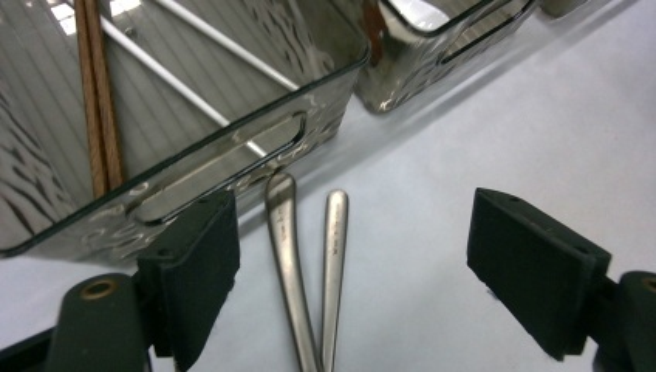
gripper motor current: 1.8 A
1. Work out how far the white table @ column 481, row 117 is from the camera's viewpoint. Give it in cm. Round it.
Roughly 23 cm.
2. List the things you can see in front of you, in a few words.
Clear grey bins, brown sticks, white rods, metal utensil handles, white surface, gripper fingers
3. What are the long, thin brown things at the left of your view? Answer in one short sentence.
They look like a pair of wooden chopsticks.
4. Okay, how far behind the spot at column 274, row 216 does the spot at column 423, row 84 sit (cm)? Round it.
Roughly 3 cm.
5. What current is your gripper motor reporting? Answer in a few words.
1.8 A
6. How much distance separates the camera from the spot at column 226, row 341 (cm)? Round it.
Roughly 17 cm.
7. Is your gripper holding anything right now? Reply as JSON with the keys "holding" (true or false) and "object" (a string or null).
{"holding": false, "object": null}
